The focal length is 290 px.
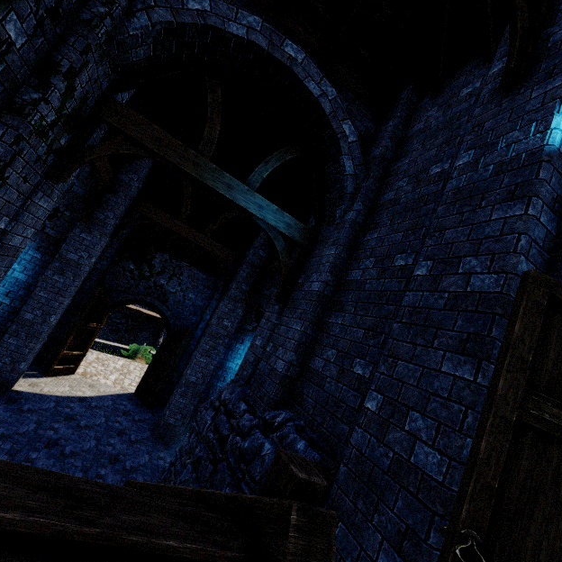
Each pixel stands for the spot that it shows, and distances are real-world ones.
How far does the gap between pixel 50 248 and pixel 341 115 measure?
30.2 feet

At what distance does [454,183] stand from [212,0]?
464cm

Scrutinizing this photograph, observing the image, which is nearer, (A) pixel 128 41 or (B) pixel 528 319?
(B) pixel 528 319

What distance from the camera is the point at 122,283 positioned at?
12.3 metres

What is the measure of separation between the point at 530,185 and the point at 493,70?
2347 millimetres

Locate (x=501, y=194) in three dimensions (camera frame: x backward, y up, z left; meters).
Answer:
(-2.73, 0.82, -2.09)

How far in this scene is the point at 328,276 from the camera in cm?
503

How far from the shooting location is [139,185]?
9.81m

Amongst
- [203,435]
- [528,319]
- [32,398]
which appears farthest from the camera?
[32,398]

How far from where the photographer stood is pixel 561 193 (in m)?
2.58

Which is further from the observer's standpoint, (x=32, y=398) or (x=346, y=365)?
(x=32, y=398)

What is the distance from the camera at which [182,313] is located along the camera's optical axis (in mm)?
13210

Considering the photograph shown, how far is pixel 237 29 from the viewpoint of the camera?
183 inches

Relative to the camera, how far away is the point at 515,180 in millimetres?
2663

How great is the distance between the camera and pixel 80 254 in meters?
8.97

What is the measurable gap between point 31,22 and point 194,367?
920cm

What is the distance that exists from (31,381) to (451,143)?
13.1m

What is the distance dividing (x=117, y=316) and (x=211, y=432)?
3081 cm

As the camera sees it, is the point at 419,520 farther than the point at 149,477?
No

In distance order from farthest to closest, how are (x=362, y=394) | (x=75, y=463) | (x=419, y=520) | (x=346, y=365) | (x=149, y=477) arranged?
1. (x=149, y=477)
2. (x=75, y=463)
3. (x=346, y=365)
4. (x=362, y=394)
5. (x=419, y=520)

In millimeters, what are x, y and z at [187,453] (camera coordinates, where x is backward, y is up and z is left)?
(-5294, -3159, 1703)

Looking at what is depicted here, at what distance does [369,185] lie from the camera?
213 inches

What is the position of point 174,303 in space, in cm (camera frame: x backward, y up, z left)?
(-1308, -100, 483)
